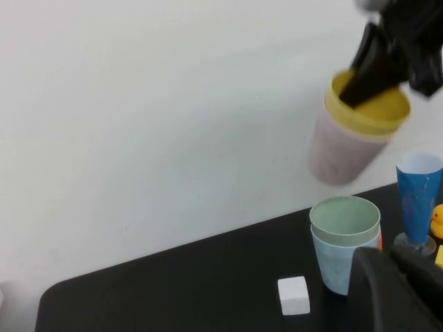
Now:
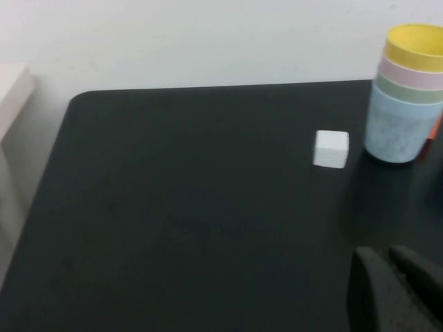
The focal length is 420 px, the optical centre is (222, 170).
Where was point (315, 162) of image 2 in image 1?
[284, 313]
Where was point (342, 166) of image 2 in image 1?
[308, 311]
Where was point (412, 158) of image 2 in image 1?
hidden
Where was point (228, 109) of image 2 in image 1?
[192, 270]
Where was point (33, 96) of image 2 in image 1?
[4, 301]
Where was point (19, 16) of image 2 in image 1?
out of view
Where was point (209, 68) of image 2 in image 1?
[167, 233]
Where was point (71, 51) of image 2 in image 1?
[35, 253]
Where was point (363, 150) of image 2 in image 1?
[323, 287]
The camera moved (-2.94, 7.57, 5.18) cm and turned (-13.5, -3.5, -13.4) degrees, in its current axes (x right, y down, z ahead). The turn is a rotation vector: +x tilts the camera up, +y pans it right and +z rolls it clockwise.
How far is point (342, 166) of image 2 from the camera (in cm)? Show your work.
In image 1: (308, 311)
Lens distortion: small
Without the rotation = (308, 311) rotated by (13.5, 3.5, 13.4) degrees = (307, 227)
Parallax in y = 227 − 166 = 61 px
Pixels from centre = 227 − 170 = 57 px
Depth = (focal length × move down − pixels from centre × move ahead) ÷ parallax = (420 × 7.57 − 57 × 5.18) ÷ 61 = (3179.4 − 295.26) ÷ 61 = 2884.14 ÷ 61 = 47.3 cm
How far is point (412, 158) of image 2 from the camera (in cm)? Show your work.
In image 1: hidden, so can't triangulate
Depth by eye ≈ 49.1 cm
